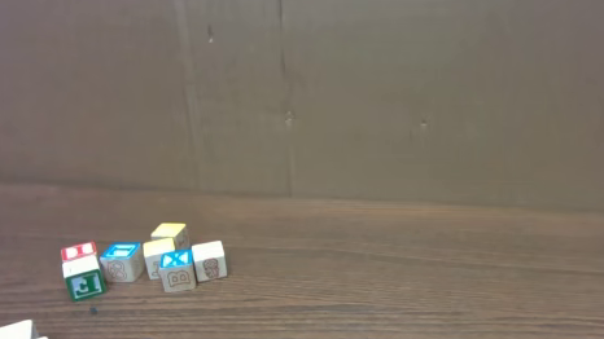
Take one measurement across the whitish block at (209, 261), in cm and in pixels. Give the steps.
Actual span ≈ 3.7 cm
Endpoints: (206, 243), (213, 278)
Span in pixels = √((213 − 206)² + (278 − 243)²) = 36 px
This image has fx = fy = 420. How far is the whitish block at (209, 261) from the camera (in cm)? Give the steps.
Depth = focal length × actual span / span in pixels = 420 × 3.7 / 36 = 43.2 cm
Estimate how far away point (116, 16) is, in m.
0.567
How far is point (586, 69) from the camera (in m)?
0.523
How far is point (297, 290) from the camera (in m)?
0.430
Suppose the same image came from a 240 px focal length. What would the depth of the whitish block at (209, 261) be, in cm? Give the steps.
Depth = focal length × actual span / span in pixels = 240 × 3.7 / 36 = 24.7 cm
